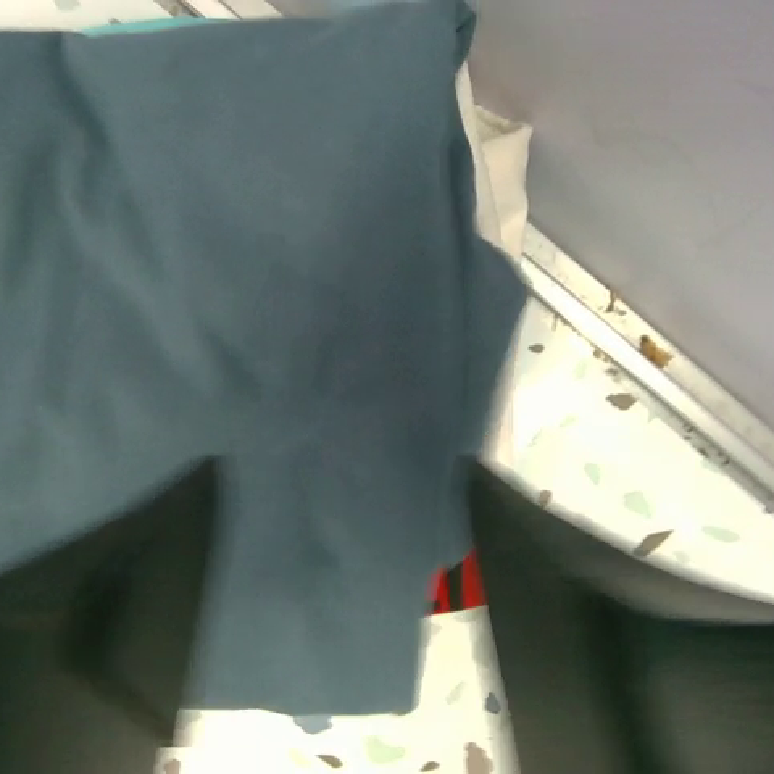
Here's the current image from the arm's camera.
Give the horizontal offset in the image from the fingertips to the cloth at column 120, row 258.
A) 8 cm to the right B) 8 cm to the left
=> B
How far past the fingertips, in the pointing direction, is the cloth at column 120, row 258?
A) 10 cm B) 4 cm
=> A
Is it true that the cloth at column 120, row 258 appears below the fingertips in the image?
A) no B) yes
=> A
